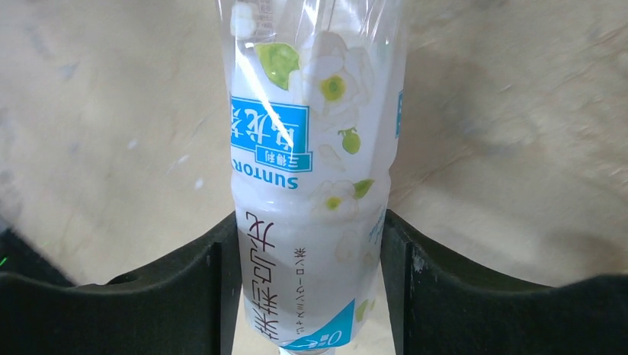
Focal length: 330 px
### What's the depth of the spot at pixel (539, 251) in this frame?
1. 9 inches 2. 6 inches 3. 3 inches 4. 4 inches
2

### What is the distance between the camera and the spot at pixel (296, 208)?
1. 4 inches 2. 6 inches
1

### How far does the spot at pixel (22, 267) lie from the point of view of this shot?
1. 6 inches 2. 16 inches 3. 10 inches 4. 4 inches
2

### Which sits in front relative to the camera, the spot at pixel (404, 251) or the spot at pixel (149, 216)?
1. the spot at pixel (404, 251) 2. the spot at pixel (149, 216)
1

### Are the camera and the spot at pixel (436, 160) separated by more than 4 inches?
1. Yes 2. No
1

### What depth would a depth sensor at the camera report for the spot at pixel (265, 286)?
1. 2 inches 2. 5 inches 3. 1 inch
2

